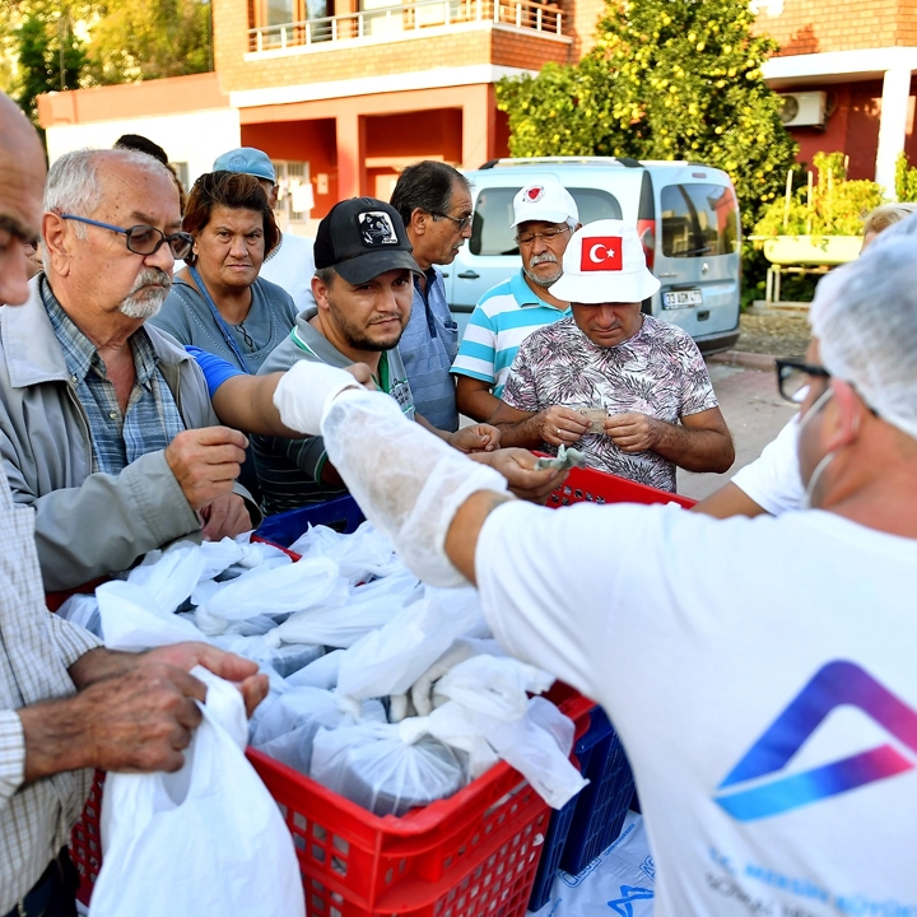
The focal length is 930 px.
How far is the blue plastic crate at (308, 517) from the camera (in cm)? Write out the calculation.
Edge pixels: (254, 534), (359, 507)
Physical size ≈ 27.9 cm
Apparent size = √((359 - 254)² + (534 - 507)²) = 108 px
Distance = focal length × physical size / apparent size = 930 × 27.9 / 108 = 240.2 cm
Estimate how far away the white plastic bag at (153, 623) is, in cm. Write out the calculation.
Edge pixels: (102, 635), (205, 635)
Physical size ≈ 17.1 cm
Apparent size = 205 - 102 = 103 px
Distance = focal length × physical size / apparent size = 930 × 17.1 / 103 = 154.4 cm
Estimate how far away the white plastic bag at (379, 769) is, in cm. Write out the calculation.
Edge pixels: (311, 763), (466, 776)
Physical size ≈ 22.1 cm
Apparent size = √((466 - 311)² + (776 - 763)²) = 156 px
Distance = focal length × physical size / apparent size = 930 × 22.1 / 156 = 131.8 cm
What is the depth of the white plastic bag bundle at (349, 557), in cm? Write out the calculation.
Edge pixels: (291, 549), (391, 541)
Physical size ≈ 21.1 cm
Apparent size = √((391 - 291)² + (549 - 541)²) = 100 px
Distance = focal length × physical size / apparent size = 930 × 21.1 / 100 = 196.2 cm
